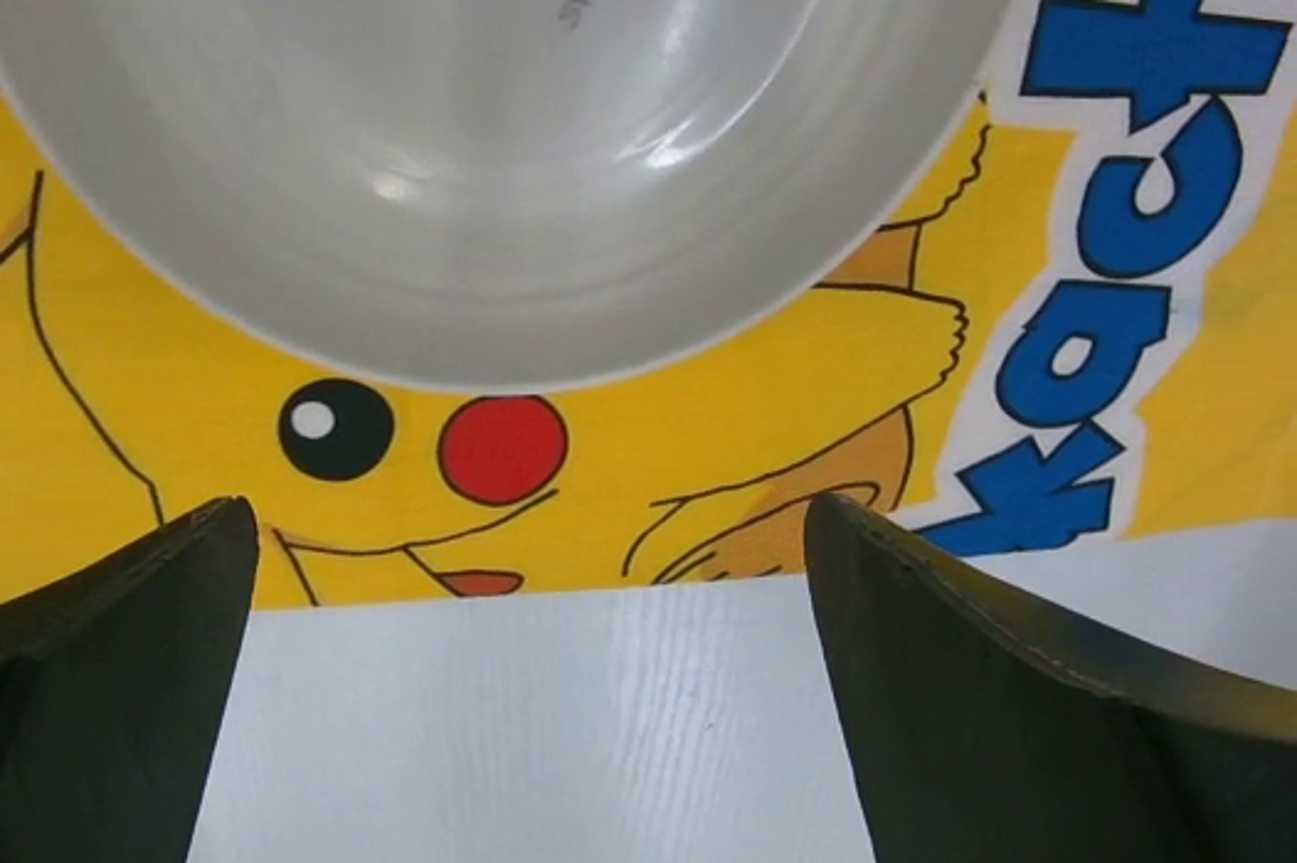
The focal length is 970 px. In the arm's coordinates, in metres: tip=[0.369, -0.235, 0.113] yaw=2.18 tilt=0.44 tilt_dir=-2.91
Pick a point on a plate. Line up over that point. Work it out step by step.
Plate: at (477, 97)
Where the gripper would land: (475, 339)
Error right in the image ≈ 0.004 m
Error up in the image ≈ 0.049 m
Image right, in the arm's axes = (cos(yaw), sin(yaw)) = (cos(2.18), sin(2.18)) = (-0.572, 0.820)
Image up, in the arm's axes = (-sin(yaw), cos(yaw)) = (-0.820, -0.572)
Move = error right × image right + error up × image up = 0.004 × (-0.572, 0.820) + 0.049 × (-0.820, -0.572) = (-0.042, -0.025) m
New position = tip + move = (0.369, -0.235) + (-0.042, -0.025) = (0.327, -0.260) m
Length of the move = √((-0.042)² + (-0.025)²) = 0.049 m
Lined up before the move (within 0.02 m)? 0.049 ≥ 0.02, so no
